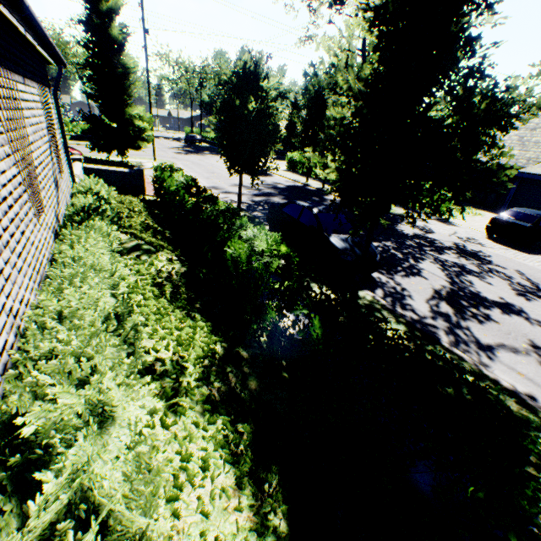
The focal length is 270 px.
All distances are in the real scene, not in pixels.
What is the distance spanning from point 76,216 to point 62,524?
4930 mm

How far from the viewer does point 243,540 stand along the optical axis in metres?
2.36

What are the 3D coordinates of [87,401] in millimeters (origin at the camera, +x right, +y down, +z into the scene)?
(-1381, 985, 2041)

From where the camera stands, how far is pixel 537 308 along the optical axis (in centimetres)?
813

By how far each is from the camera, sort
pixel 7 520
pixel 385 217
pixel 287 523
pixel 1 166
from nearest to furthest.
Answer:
pixel 7 520 < pixel 287 523 < pixel 1 166 < pixel 385 217

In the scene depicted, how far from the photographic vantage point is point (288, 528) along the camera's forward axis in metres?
2.64

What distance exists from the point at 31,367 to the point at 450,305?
898 centimetres

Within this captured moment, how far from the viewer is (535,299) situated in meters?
8.62

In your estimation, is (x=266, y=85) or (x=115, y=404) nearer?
(x=115, y=404)

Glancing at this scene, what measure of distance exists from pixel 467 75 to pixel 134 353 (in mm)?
7503

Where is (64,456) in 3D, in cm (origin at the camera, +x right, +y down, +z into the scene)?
(-137, 124, 180)

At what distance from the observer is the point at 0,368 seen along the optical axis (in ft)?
7.12

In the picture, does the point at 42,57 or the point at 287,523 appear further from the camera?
the point at 42,57

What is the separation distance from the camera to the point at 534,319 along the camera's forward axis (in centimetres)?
751

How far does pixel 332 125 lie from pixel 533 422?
70.9 feet

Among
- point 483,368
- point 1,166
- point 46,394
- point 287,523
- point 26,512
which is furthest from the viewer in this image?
point 483,368

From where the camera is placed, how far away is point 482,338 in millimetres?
6504

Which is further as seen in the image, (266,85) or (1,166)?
(266,85)

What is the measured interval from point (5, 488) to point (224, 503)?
170 centimetres

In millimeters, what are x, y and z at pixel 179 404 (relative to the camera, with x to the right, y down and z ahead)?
(-1081, 1593, 3217)

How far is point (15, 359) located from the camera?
85.7 inches

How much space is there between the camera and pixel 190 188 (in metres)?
10.6

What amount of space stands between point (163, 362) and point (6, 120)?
3.42 meters
